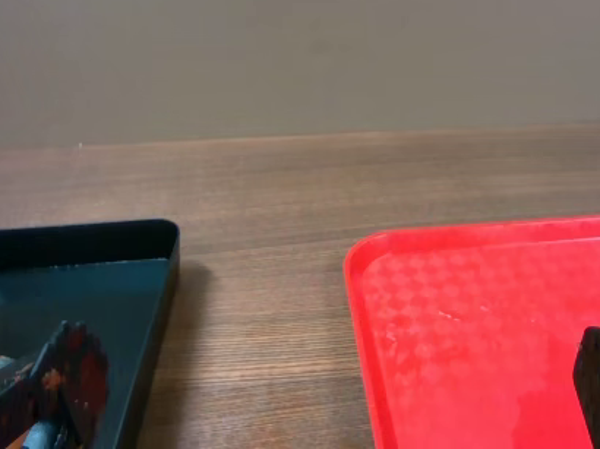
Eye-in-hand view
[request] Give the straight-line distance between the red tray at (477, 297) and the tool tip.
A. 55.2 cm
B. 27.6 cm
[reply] B.
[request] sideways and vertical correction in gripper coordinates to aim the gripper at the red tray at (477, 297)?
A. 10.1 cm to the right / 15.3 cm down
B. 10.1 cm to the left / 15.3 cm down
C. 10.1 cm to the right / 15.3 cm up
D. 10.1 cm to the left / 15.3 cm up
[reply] A.
